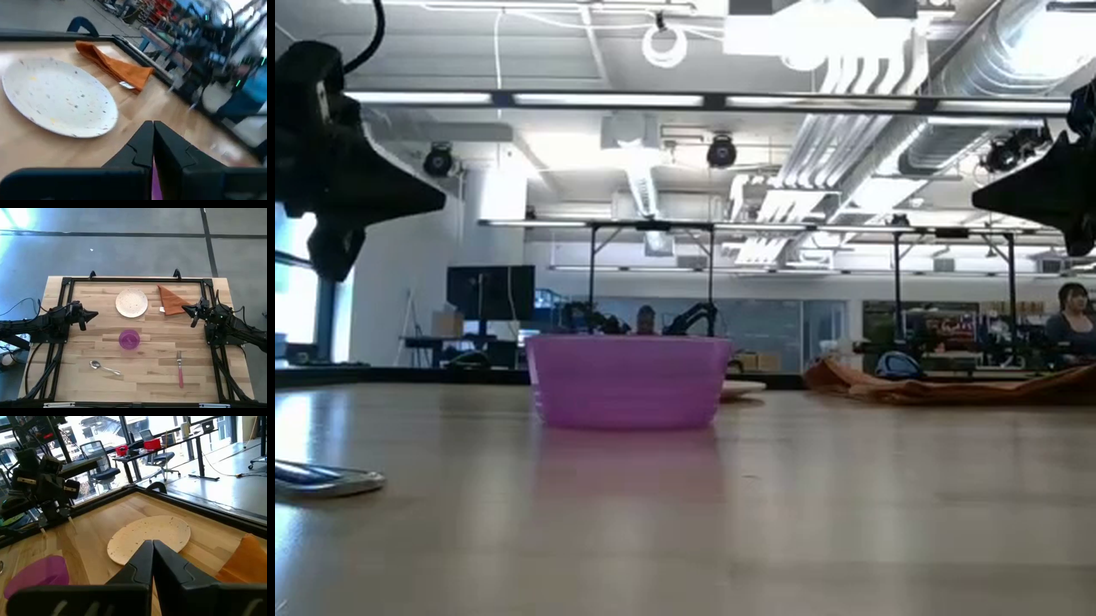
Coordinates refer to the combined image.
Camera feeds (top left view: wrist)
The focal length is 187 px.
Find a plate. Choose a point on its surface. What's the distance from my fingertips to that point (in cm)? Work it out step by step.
Where the fingertips would meet: at (156, 130), depth: about 11.0 cm
Plate: at (60, 102), depth: about 31.0 cm
Ahead = object depth - fingertip depth = 31.0 - 11.0 = 20.0 cm
Right of the fingertips: about -14.1 cm
Down from the fingertips: about -1.2 cm
Distance = sqrt(ahead^2 + right^2 + down^2) = sqrt(20.0^2 + (-14.1)^2 + (-1.2)^2) = 24.5 cm
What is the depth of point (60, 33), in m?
0.502
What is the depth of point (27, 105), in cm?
26.5
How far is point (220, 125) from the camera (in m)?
0.710
